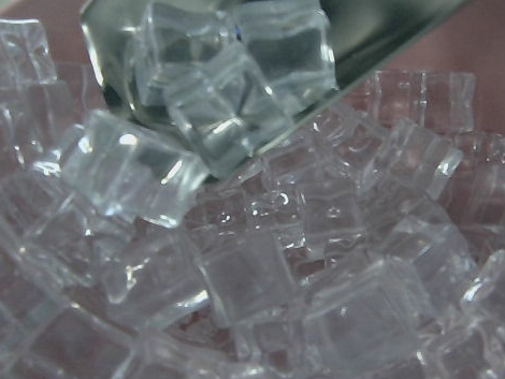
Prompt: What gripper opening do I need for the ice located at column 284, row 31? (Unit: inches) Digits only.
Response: 0.6

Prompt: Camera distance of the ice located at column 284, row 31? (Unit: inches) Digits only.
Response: 4.1

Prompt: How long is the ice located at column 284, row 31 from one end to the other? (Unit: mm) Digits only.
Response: 25

